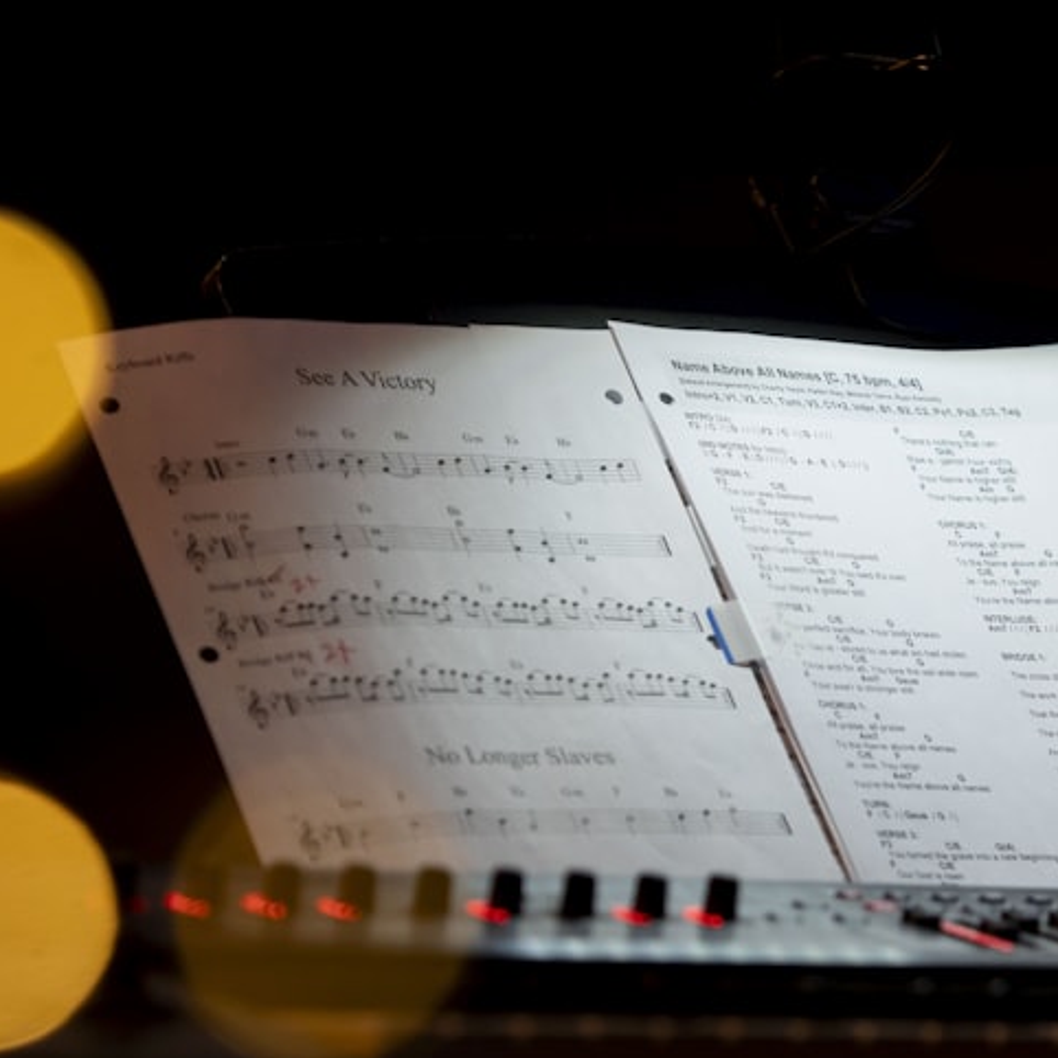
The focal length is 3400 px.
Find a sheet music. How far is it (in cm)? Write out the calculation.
Location: (437, 598)
Endpoints: (75, 341), (833, 874)
Span in the image = √((833 - 75)² + (874 - 341)²) = 927 px
Actual span ≈ 33.5 cm
Distance from the camera = focal length × actual span / span in the image = 3400 × 33.5 / 927 = 122.9 cm
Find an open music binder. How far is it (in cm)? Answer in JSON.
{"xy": [905, 609], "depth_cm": 132.5}
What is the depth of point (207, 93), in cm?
182.3
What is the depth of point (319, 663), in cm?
118.7
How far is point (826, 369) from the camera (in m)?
1.42
